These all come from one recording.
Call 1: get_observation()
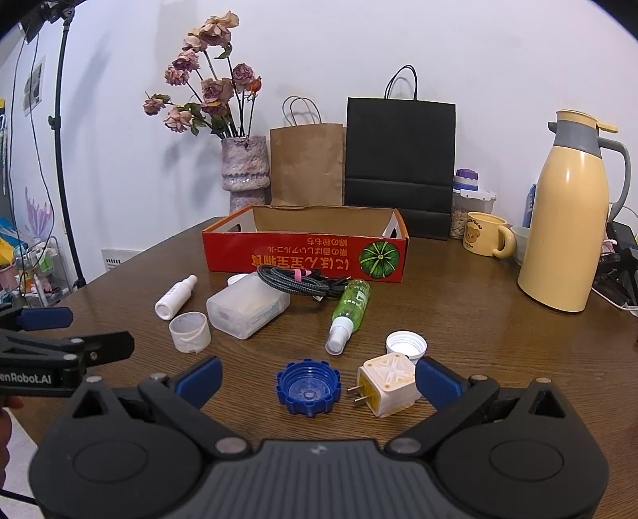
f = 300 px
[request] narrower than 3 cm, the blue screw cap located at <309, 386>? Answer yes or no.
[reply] no
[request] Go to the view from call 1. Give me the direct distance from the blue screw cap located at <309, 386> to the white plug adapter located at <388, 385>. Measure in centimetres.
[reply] 6.8 cm
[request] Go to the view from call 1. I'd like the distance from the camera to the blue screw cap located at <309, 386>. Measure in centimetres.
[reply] 23.9 cm
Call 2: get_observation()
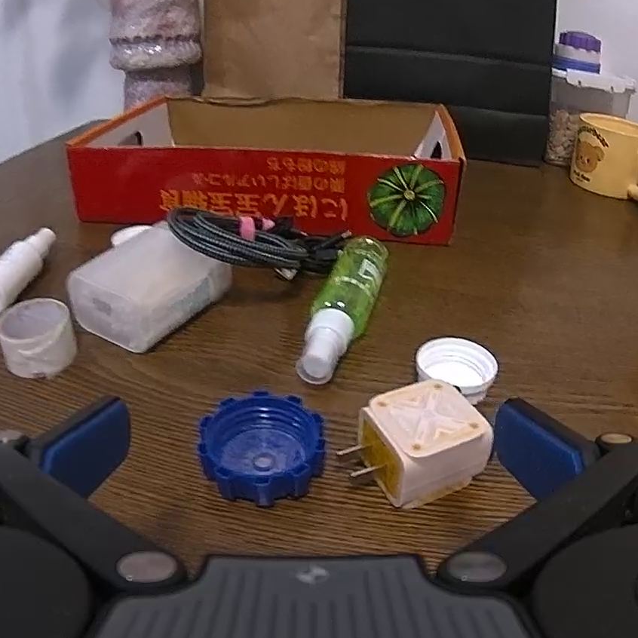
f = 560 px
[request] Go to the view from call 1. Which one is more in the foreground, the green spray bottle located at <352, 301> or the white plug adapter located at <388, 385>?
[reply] the white plug adapter
